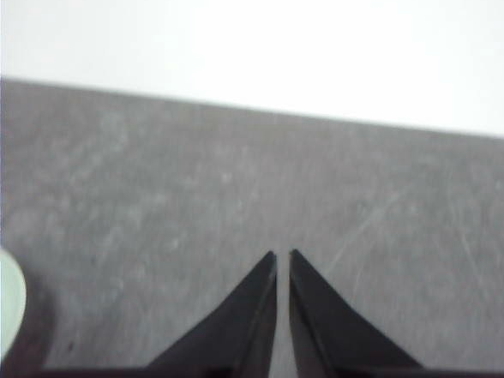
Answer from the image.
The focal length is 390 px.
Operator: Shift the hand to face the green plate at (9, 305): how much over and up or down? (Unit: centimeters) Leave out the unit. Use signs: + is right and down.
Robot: [-18.1, +10.4]
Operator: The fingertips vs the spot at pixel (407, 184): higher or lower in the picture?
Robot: lower
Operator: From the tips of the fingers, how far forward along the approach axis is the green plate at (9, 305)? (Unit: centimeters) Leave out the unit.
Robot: 10.3
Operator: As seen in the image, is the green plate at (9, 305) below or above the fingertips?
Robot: below
